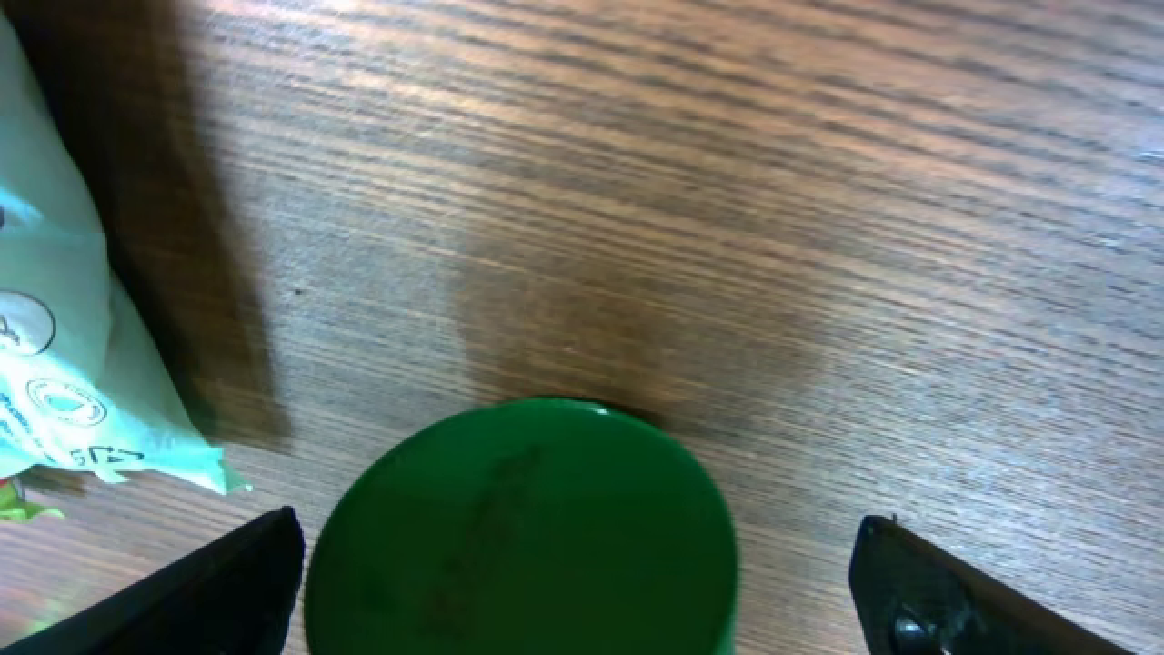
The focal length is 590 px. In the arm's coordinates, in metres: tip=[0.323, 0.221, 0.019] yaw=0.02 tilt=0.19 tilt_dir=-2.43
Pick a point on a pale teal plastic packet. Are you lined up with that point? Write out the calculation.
Pale teal plastic packet: pixel (95, 417)
Spot straight below the gripper: (574, 542)
Error right in the picture ≈ -0.091 m
Error up in the picture ≈ 0.008 m
Picture right, in the arm's axes = (cos(yaw), sin(yaw)) = (cos(0.02), sin(0.02)) = (1.000, 0.020)
Picture up, in the arm's axes = (-sin(yaw), cos(yaw)) = (-0.020, 1.000)
Move = error right × picture right + error up × picture up = -0.091 × (1.000, 0.020) + 0.008 × (-0.020, 1.000) = (-0.091, 0.006) m
New position = tip + move = (0.323, 0.221) + (-0.091, 0.006) = (0.232, 0.227) m
Length of the move = √((-0.091)² + 0.006²) = 0.091 m
Lined up (within 0.02 m)? 0.091 ≥ 0.02, so no
